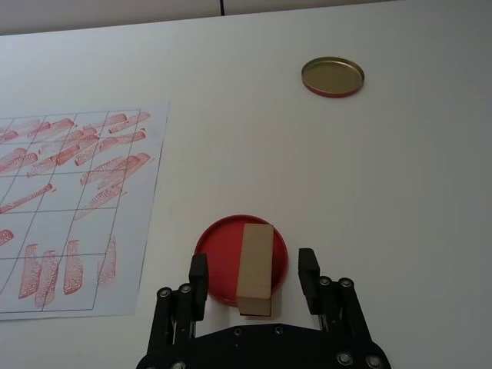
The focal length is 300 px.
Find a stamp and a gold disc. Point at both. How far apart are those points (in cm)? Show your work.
Stamp: at (257, 264), depth ~ 17.8 cm
Gold disc: at (331, 75), depth ~ 32.9 cm
Difference in the image plane ~ 18.8 cm
Depth difference = 32.9 - 17.8 = 15.1 cm
Distance = sqrt(difference in the image plane**2 + depth difference**2) = sqrt(18.8**2 + 15.1**2) = 24.1 cm
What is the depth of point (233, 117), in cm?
30.3
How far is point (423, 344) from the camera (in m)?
0.182
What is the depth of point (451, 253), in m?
0.217
